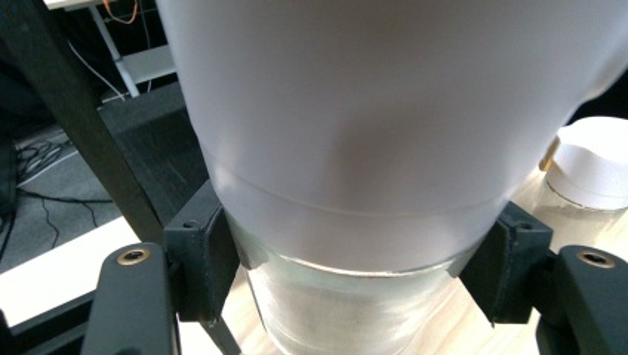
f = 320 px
Say the depth of the jar @ <371, 133>. Use centimeters. The jar @ <371, 133> is at a depth of 4.3cm.
Camera-to-surface at <474, 323> range? Use centimeters. The range from the camera to the surface at <474, 323> is 25.9cm.
The surface at <231, 141> — depth? Use centimeters. From the lens, the surface at <231, 141> is about 5.2cm away.
By how much does the camera's distance to the surface at <131, 88> exceed its distance to the surface at <519, 252>? Use centimeters. Along the optical axis, the surface at <131, 88> is offset behind the surface at <519, 252> by 159.1cm.
What is the depth value of the surface at <227, 314>? Use centimeters. The z-distance from the camera to the surface at <227, 314> is 28.2cm.
